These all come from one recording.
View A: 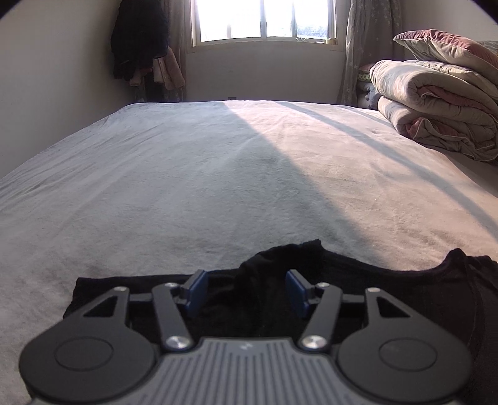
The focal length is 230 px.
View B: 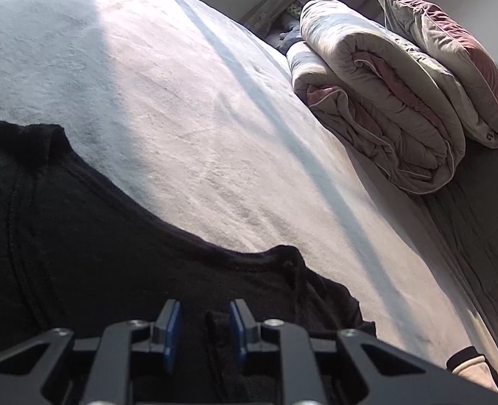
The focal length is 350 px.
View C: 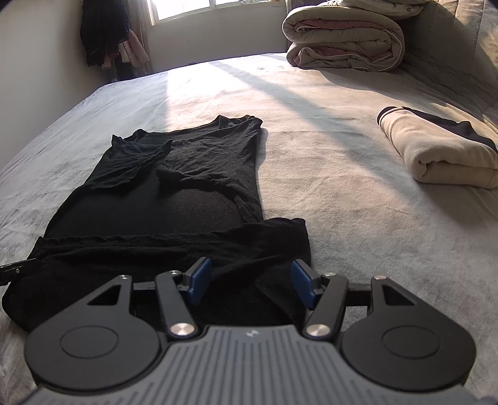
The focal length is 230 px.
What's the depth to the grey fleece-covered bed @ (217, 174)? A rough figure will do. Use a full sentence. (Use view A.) The camera sees the grey fleece-covered bed @ (217, 174) at a depth of 374 millimeters.
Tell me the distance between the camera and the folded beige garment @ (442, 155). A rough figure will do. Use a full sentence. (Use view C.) The camera sees the folded beige garment @ (442, 155) at a depth of 212 millimeters.
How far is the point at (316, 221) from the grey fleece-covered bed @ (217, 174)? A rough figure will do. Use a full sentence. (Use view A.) The distance from the point at (316, 221) to the grey fleece-covered bed @ (217, 174) is 186 millimeters.
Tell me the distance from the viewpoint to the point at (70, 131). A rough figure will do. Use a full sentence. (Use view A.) The point at (70, 131) appears at a camera distance of 1325 millimeters.
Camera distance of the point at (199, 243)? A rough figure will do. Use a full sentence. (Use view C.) Measured from the camera, the point at (199, 243) is 210 millimeters away.
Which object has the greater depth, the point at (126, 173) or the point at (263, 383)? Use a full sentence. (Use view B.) Between the point at (126, 173) and the point at (263, 383), the more distant from the lens is the point at (126, 173).
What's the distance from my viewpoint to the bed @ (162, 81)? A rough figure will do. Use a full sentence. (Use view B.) Along the camera's viewing axis, the bed @ (162, 81) is 361 millimeters out.
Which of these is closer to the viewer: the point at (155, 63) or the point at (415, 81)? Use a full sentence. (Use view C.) Of the point at (155, 63) and the point at (415, 81), the lower depth value goes to the point at (415, 81).
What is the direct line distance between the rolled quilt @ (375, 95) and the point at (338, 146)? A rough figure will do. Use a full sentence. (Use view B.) Taking depth into account, the rolled quilt @ (375, 95) and the point at (338, 146) are 190 millimeters apart.
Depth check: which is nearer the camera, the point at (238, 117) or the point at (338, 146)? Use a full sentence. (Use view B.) Weighing the point at (238, 117) against the point at (338, 146) for camera distance, the nearer is the point at (238, 117).
